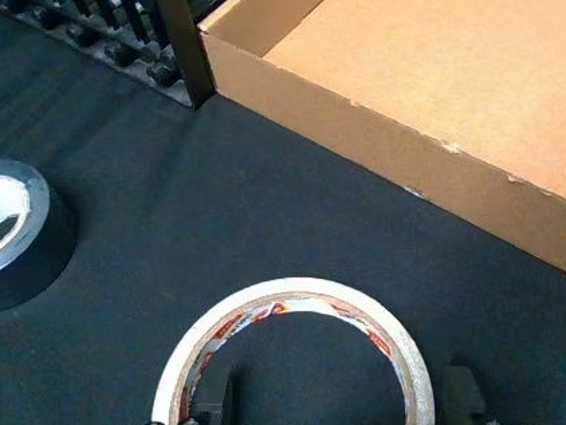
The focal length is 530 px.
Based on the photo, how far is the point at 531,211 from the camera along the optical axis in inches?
7.15

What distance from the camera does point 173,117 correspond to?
26.9cm

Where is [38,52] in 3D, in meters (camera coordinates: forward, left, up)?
(0.313, 0.139, 0.091)

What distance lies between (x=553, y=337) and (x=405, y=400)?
2.29 inches

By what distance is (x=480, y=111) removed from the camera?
0.244m

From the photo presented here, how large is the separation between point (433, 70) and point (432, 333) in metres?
0.140

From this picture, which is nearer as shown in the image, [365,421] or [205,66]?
[365,421]

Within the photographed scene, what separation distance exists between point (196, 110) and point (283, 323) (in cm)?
12.5

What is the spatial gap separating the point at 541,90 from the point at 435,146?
9.4cm

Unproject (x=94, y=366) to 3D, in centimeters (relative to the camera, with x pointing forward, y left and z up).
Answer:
(19.8, 6.9, -5.7)

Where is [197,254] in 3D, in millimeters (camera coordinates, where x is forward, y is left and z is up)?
(221, 35, -17)

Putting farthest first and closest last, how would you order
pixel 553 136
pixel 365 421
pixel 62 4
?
1. pixel 62 4
2. pixel 553 136
3. pixel 365 421

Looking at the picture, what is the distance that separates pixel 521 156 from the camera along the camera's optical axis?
0.744 ft

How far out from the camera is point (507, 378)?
17.5cm

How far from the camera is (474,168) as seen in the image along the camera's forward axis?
18.6 centimetres

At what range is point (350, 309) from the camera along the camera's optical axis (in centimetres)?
19.3

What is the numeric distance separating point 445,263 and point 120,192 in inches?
5.78

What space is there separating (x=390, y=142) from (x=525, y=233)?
62 millimetres

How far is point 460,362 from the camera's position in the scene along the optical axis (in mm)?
180

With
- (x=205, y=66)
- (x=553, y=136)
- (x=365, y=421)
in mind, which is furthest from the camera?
(x=205, y=66)

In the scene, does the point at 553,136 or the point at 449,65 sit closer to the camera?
the point at 553,136

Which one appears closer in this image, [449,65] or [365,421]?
[365,421]

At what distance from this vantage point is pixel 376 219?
21.8 centimetres
